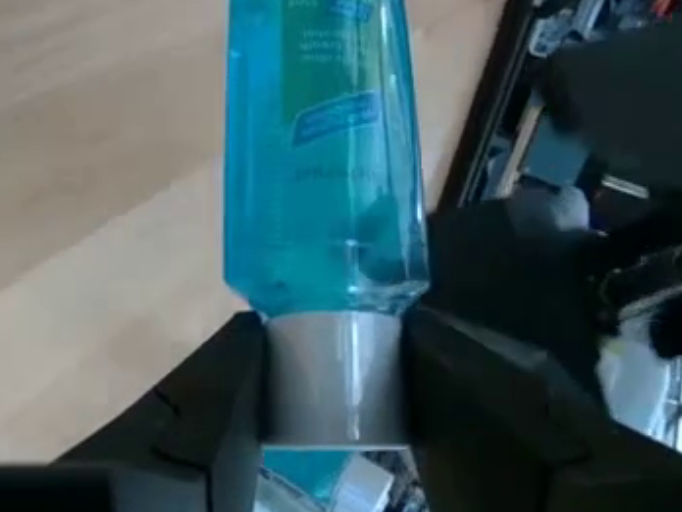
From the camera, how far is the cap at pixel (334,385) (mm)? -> 93 mm
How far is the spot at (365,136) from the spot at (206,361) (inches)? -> 1.7 in
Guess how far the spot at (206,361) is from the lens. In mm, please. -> 83 mm
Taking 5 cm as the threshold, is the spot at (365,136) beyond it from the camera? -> yes
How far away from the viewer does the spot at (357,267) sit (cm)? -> 9.7 cm
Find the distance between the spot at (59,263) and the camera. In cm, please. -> 17.1 cm
